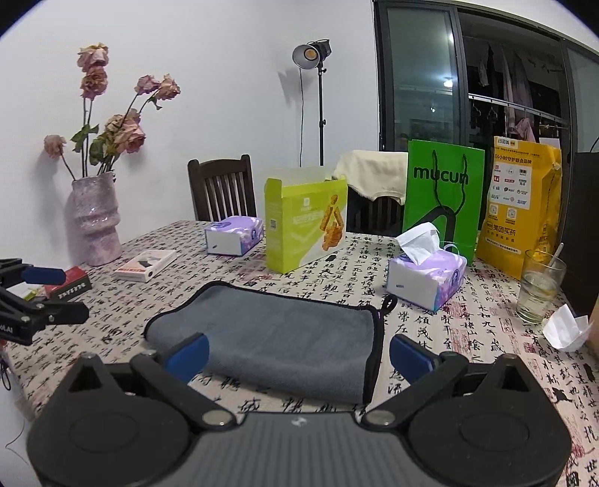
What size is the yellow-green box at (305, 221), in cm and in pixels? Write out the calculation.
True size ≈ 19.9 cm
Edge pixels: (305, 168), (305, 263)
Apparent size = 263 - 168 = 95 px
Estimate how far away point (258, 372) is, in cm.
27.6
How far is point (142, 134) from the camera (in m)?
0.490
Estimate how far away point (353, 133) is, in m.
1.773
